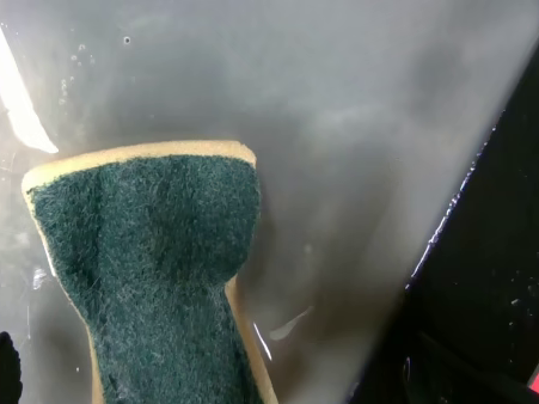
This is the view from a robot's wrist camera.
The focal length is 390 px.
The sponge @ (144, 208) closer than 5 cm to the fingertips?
Yes.
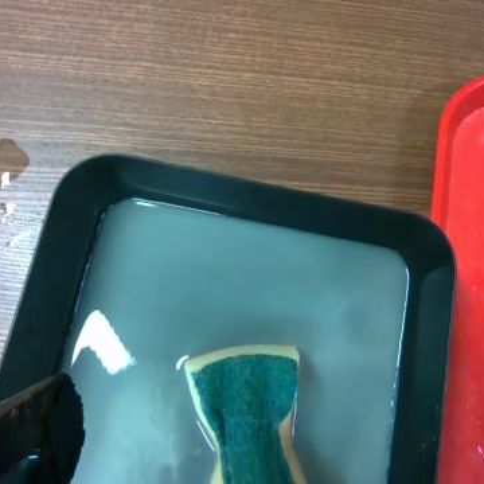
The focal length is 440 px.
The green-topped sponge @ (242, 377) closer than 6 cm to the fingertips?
No.
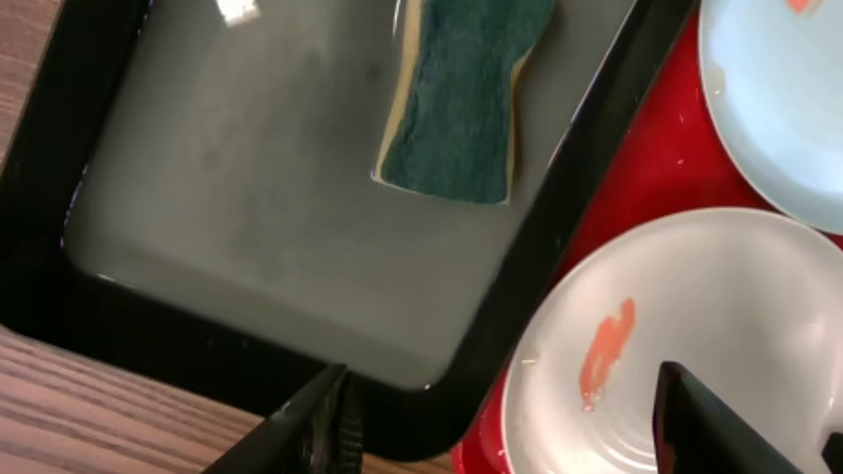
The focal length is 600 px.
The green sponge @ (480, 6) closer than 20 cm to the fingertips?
Yes.
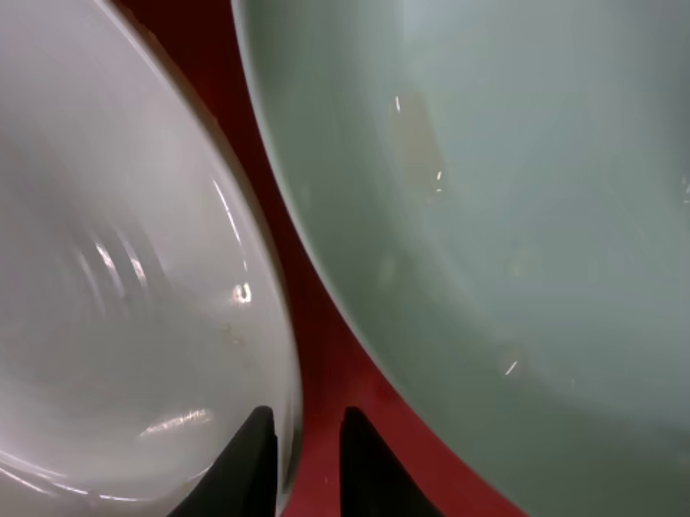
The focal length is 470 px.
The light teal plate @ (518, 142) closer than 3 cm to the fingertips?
No.
